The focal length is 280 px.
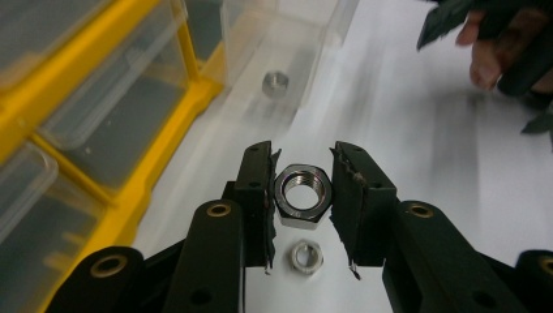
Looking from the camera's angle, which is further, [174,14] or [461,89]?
[461,89]

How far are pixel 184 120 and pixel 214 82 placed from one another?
46 mm

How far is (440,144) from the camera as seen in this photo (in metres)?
0.253

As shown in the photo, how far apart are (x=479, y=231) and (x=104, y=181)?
0.265 m

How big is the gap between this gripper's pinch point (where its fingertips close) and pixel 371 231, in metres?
0.048

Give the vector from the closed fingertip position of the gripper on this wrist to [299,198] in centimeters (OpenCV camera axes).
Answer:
(0.8, 2.5, 10.6)

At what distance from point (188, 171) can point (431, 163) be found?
205 mm

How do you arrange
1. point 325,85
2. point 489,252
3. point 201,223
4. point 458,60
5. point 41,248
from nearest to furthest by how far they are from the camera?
point 201,223, point 41,248, point 489,252, point 325,85, point 458,60

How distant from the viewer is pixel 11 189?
109mm

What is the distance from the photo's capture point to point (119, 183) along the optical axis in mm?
186

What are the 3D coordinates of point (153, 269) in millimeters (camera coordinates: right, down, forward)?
(-28, 25, 64)

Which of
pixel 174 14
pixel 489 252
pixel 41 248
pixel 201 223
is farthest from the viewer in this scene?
pixel 489 252

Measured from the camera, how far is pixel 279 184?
9.1 cm

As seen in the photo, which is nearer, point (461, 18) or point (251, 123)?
point (461, 18)

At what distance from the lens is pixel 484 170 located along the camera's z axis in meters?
0.241

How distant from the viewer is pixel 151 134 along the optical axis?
209 mm

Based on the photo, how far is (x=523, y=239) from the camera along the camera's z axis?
211mm

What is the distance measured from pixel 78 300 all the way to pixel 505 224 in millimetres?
271

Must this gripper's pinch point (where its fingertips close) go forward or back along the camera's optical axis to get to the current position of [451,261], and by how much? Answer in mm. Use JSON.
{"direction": "back", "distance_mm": 63}

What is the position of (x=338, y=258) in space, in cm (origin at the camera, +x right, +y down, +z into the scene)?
(4.3, 7.2, 19.8)

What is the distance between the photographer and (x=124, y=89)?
0.482ft

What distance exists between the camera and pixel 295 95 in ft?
0.751

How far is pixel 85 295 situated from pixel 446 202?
0.799 ft

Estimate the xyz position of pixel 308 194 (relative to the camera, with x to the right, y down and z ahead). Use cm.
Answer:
(2.5, 3.0, 22.2)

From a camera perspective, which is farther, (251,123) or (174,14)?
(251,123)

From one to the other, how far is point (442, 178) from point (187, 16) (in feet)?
0.760

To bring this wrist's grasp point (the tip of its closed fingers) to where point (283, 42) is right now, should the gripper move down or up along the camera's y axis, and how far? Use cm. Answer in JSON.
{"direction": "up", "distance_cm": 8.3}
